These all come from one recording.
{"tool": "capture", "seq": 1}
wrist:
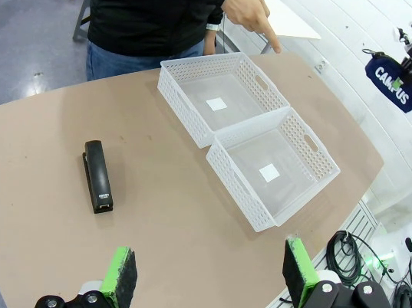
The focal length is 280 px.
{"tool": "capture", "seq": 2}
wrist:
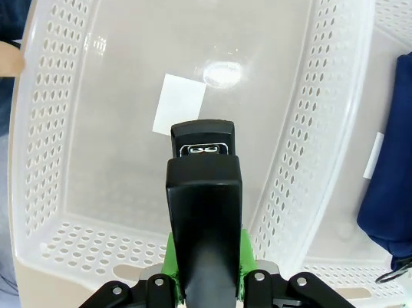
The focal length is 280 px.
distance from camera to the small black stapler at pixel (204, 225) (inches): 4.0
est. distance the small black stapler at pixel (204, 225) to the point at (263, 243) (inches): 6.3
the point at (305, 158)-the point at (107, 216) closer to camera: point at (305, 158)
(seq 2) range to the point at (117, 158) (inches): 9.3
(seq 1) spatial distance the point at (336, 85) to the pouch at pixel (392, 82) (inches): 61.5
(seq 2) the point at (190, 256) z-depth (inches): 4.2
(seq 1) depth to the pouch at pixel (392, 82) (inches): 25.2
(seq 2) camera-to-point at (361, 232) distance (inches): 11.1
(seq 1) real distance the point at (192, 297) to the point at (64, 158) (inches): 13.0
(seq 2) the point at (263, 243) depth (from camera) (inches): 9.5
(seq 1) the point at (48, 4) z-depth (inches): 79.4
